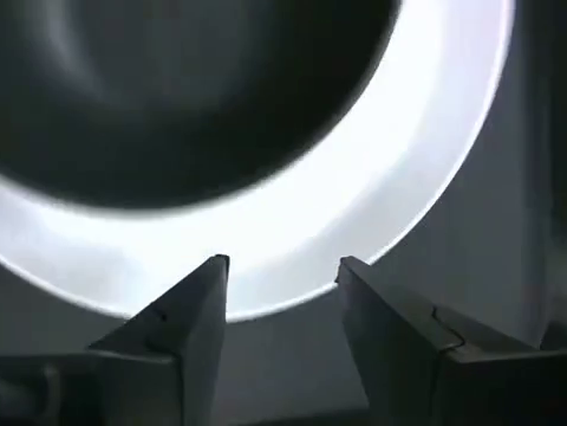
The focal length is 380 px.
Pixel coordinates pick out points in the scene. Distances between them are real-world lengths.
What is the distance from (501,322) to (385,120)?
0.127m

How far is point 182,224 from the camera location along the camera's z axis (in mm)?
183

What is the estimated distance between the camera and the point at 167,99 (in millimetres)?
172

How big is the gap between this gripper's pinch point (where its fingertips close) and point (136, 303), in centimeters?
9.3

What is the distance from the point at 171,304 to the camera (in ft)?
0.240

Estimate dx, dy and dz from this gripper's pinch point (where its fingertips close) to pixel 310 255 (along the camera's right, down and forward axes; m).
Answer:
(0.010, 0.001, 0.073)

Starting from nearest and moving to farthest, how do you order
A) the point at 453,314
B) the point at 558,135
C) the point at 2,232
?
1. the point at 453,314
2. the point at 2,232
3. the point at 558,135

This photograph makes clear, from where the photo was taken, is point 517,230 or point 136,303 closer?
point 136,303

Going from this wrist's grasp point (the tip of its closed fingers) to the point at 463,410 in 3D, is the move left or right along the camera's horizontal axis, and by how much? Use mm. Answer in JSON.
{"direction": "right", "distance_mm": 24}

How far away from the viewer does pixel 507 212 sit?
8.04 inches

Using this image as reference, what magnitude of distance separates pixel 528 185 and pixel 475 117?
5.8 cm

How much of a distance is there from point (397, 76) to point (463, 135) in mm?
39

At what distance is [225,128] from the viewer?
173mm

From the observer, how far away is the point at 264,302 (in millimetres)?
175

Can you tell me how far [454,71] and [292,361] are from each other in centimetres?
16.2

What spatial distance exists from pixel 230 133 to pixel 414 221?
91 millimetres

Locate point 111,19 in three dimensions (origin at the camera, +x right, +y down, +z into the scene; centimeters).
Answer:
(-7.8, -8.7, 16.7)

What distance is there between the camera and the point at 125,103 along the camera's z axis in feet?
0.558

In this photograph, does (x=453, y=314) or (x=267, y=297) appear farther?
(x=267, y=297)

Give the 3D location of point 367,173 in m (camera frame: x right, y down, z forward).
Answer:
(0.039, -0.019, 0.185)

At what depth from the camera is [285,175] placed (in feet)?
0.607

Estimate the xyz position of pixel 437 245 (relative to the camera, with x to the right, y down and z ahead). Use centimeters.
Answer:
(7.9, 1.7, 20.4)

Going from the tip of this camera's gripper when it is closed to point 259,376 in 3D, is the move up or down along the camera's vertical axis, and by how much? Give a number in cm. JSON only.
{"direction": "down", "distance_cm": 7.0}

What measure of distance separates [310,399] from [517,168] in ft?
0.532

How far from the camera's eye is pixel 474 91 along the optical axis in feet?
0.564

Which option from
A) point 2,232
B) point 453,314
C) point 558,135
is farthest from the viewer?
point 558,135

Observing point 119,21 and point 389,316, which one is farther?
point 119,21
